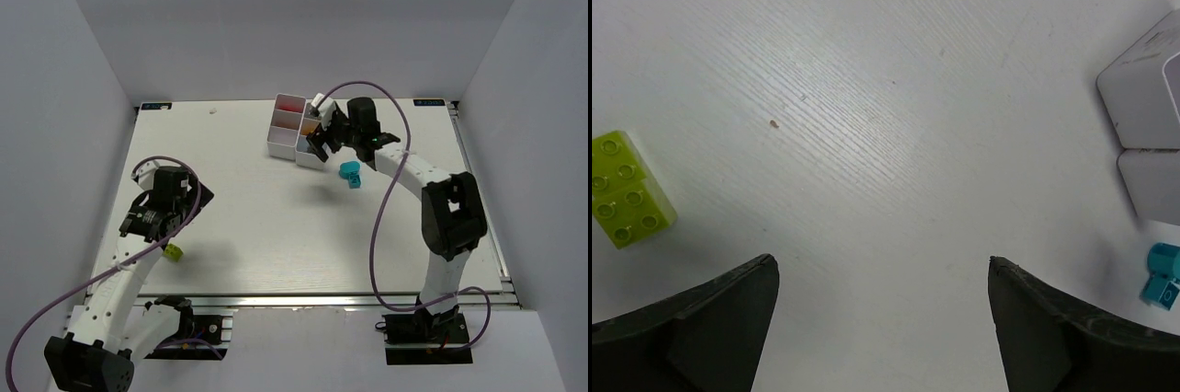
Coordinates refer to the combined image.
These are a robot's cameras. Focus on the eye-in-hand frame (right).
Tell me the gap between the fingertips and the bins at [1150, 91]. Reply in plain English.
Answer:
343 mm, roughly.
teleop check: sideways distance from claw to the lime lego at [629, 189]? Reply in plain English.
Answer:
About 151 mm left, I think.
